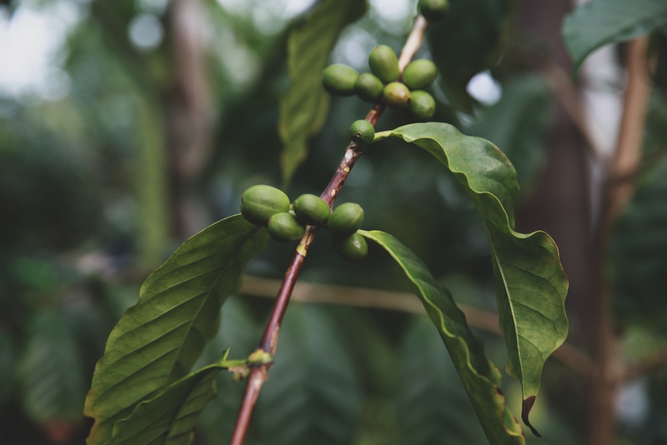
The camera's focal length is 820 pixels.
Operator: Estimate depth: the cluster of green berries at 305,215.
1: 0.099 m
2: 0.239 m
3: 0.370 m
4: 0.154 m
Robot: 2
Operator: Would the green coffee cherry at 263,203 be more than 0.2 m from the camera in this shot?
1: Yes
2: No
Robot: 1
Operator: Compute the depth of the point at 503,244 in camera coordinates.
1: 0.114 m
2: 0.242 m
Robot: 2
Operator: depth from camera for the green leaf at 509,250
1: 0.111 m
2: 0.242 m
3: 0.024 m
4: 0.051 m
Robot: 2
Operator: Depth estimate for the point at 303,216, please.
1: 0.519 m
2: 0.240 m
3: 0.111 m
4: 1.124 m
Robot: 2
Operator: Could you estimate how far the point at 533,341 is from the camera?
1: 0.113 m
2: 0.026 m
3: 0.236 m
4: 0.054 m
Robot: 3
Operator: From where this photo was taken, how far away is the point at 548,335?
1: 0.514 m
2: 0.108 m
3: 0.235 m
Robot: 3
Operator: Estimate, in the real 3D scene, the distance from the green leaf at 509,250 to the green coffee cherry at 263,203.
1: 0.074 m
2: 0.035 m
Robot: 1
